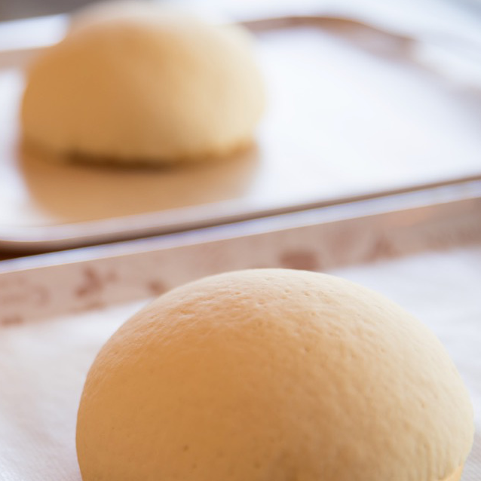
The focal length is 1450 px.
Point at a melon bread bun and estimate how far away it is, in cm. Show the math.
Position in the image: (273, 419)
Edge pixels: (79, 416), (473, 422)
Span in pixels = sqrt((473 - 79)^2 + (422 - 416)^2) = 394 px
Real span: about 10.7 cm
Depth = focal length * real span / span in pixels = 1450 * 10.7 / 394 = 39.4 cm
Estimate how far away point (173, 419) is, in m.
0.397
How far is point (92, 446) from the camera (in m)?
0.413
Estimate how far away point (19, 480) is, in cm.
42.6
